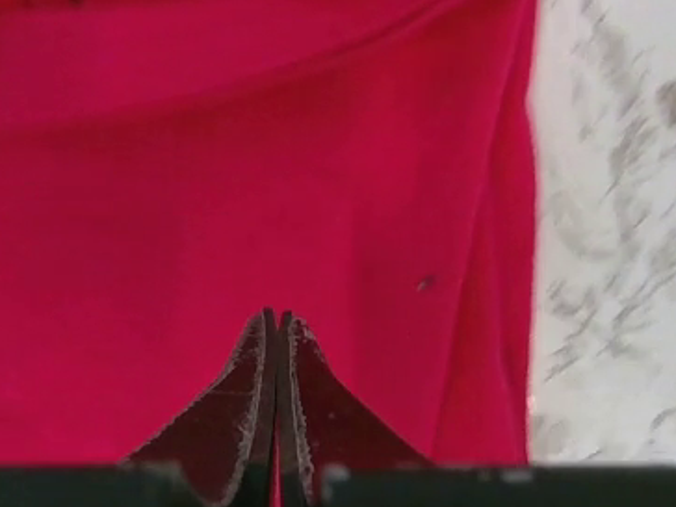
Judging from the image, how far is point <623, 108> from point <526, 179>, in centimeters?
Approximately 3.8 centimetres.
Guess how far point <138, 207> is from the lens. Report lengths in centimeters.
Close to 21.6 centimetres.
Give an estimate of the distance between point <379, 71> and point <26, 433>. Report lengths in centimeters.
About 15.4 centimetres apart.
From where this photo was taken, how far away is point <526, 179>, in centimeters?
The camera is 21.7 centimetres from point <526, 179>.
What distance separates point <498, 441> from the camera, in centimeters?
21.9 centimetres or so.
depth check: point <26, 433> beyond point <240, 461>? (Y/N)
Y
At what distance from the camera does point <623, 108> appear, in centimeters?
I'd say 22.4 centimetres.
How much distance separates the camera from point <379, 71>, in centimeters?
That's 20.9 centimetres.
